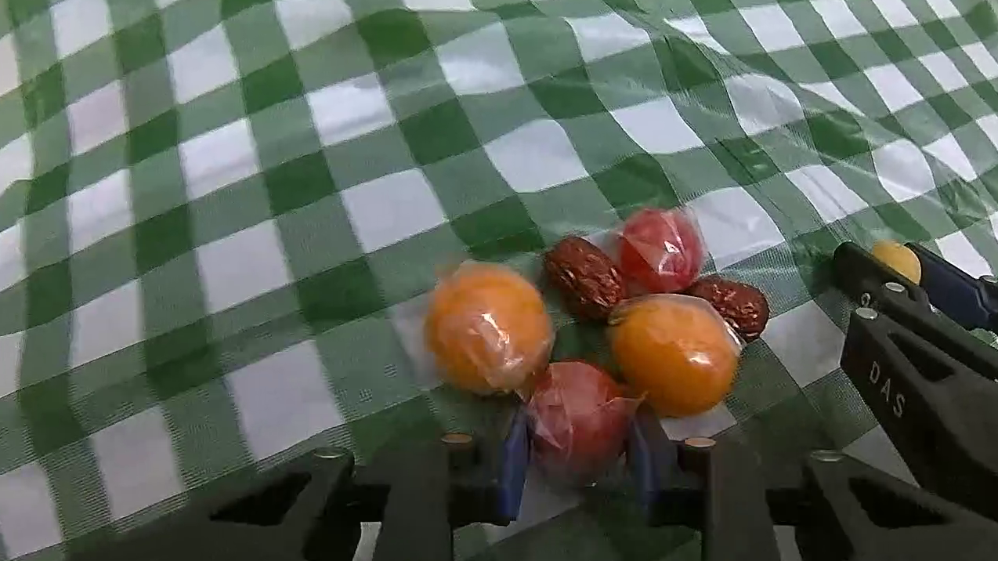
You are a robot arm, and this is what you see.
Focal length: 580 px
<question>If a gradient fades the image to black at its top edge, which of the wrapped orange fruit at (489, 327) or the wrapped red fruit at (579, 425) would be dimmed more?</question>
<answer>The wrapped orange fruit.</answer>
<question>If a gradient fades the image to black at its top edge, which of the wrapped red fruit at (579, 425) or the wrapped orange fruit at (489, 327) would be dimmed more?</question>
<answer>The wrapped orange fruit.</answer>
